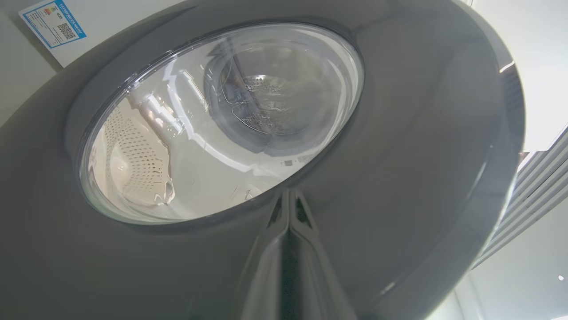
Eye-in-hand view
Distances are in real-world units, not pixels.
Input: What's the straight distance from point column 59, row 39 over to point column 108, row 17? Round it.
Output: 0.14 m
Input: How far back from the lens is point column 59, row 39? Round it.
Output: 0.42 m
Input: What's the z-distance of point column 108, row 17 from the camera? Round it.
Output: 0.39 m
